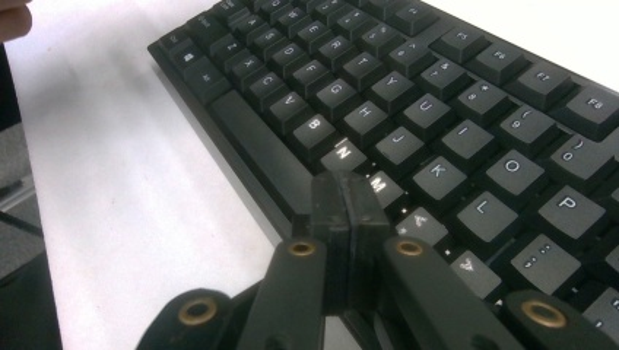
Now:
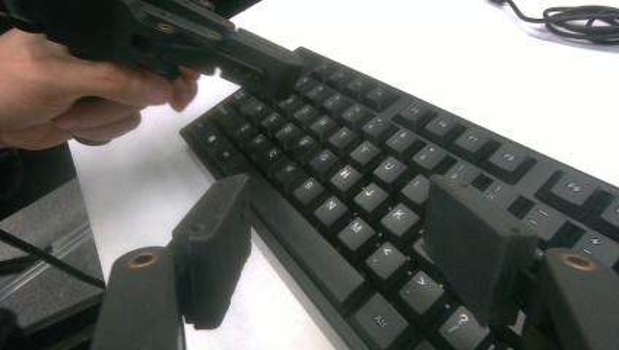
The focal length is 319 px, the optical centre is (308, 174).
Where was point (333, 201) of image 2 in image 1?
[347, 147]
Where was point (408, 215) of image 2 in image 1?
[450, 172]
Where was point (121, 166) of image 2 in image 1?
[74, 88]
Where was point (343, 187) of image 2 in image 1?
[362, 129]
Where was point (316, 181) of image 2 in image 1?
[324, 119]
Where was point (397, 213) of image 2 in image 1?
[436, 169]
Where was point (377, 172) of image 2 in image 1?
[408, 113]
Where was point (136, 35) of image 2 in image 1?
out of view
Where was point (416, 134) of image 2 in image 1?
[462, 68]
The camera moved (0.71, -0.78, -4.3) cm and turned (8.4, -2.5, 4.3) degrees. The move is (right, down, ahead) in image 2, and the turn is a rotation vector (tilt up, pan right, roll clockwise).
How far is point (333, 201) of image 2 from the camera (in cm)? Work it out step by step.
In image 1: (347, 147)
Lens distortion: small
Without the rotation = (347, 147) rotated by (-8.4, 2.5, -4.3) degrees = (361, 190)
Shift in x = 361 - 333 = 28 px
Pixels from centre = 361 - 308 = 53 px
Depth = (focal length * move right - pixels from centre * move ahead) / shift = (319 * 0.71 - 53 * (-4.3)) / 28 = (226.49 - (-227.9)) / 28 = 454.39 / 28 = 16.2 cm
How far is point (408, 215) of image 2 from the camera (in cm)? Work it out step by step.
In image 1: (450, 172)
Lens distortion: small
Without the rotation = (450, 172) rotated by (-8.4, 2.5, -4.3) degrees = (469, 208)
Shift in x = 469 - 408 = 61 px
Pixels from centre = 469 - 308 = 161 px
Depth = (focal length * move right - pixels from centre * move ahead) / shift = (319 * 0.71 - 161 * (-4.3)) / 61 = (226.49 - (-692.3)) / 61 = 918.79 / 61 = 15.1 cm
